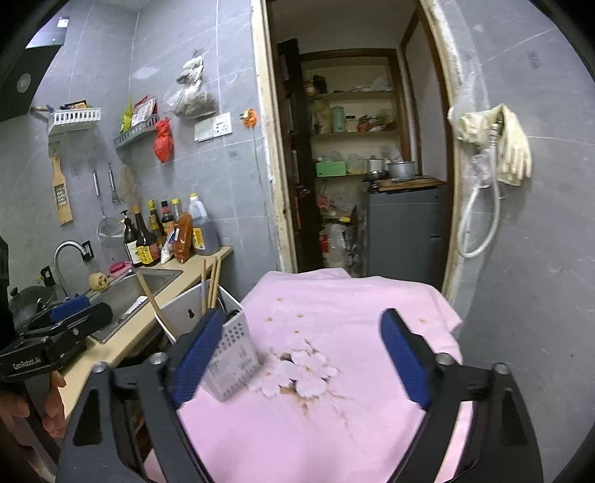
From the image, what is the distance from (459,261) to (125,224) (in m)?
1.438

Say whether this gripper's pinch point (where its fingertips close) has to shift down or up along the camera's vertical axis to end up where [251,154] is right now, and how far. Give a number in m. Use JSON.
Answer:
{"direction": "up", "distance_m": 0.393}

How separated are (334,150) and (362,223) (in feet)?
2.995

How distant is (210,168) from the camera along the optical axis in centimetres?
83.5

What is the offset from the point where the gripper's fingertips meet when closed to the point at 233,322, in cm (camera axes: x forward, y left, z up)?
(18.2, 9.6, -6.7)

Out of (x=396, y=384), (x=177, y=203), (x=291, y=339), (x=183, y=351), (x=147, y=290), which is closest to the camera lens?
(x=183, y=351)

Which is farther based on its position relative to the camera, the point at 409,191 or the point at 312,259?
the point at 312,259

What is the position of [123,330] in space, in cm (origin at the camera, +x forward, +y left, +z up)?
(45.8, 47.7, -21.7)

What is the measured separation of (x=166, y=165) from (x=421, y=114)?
5.635ft

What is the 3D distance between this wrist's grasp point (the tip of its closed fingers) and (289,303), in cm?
41.1

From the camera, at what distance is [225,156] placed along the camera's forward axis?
80.4 cm

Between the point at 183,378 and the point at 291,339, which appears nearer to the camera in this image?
the point at 183,378

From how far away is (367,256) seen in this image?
126.7 cm

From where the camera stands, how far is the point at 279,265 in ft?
3.125

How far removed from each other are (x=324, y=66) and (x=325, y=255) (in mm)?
1747

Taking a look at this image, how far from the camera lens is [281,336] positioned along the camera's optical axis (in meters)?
0.444

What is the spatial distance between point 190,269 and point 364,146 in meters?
1.799

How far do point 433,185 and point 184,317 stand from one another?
48.41 inches

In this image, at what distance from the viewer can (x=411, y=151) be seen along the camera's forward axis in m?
1.638

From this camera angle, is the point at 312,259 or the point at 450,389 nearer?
the point at 450,389

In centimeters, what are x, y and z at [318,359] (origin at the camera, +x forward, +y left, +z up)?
(38.1, -3.5, -19.7)

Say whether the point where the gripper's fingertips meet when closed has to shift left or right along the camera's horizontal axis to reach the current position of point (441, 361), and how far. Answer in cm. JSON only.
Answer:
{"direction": "right", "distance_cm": 5.2}

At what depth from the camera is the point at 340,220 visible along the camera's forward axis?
199.9 cm

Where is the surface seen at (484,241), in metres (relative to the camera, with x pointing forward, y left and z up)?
(0.631, -0.669, 0.032)

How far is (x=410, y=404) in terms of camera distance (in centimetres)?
26.0

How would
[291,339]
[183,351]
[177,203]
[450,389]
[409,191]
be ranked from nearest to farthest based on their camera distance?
[450,389]
[183,351]
[291,339]
[177,203]
[409,191]

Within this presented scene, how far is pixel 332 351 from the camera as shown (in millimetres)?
395
